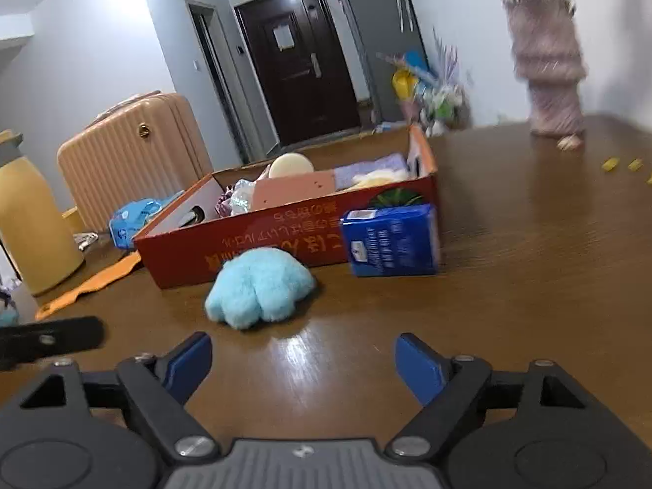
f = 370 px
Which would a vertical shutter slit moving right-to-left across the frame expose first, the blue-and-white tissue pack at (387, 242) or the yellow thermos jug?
The blue-and-white tissue pack
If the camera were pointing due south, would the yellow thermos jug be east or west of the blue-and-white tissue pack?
East
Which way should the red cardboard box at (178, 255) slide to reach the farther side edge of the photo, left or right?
Right
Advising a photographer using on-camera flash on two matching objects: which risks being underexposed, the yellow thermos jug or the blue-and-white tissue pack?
The yellow thermos jug
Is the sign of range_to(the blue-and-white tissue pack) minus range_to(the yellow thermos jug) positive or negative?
Negative
